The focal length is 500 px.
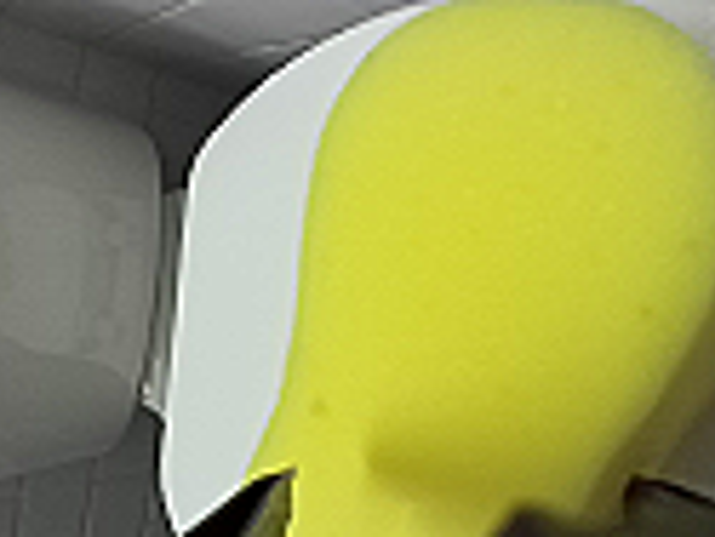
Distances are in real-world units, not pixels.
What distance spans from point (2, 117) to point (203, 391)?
0.24 metres

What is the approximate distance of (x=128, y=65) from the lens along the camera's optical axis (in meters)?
0.60

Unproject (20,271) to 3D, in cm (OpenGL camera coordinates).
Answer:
(-23.5, -0.2, -35.3)

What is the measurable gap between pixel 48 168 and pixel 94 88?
264mm

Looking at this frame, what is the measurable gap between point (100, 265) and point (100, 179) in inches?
2.64

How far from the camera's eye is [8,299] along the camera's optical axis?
350 mm

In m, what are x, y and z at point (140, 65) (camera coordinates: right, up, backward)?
(-0.261, 0.244, -0.607)

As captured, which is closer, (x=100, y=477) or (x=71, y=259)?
(x=71, y=259)

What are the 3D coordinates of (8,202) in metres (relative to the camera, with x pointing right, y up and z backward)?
(-0.243, 0.046, -0.352)

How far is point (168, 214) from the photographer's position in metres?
0.42

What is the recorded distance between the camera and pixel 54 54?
1.823 ft

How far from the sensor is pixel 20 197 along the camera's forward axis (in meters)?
0.36

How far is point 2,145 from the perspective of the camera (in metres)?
0.36

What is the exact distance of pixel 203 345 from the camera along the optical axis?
0.38 m

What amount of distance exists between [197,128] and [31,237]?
0.34 meters

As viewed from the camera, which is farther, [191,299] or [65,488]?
[65,488]

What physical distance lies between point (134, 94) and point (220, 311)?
37.9 cm

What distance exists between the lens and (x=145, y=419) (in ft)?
2.27

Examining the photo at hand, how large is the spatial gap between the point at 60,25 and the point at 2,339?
35.9 cm

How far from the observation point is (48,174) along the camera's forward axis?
0.37 meters
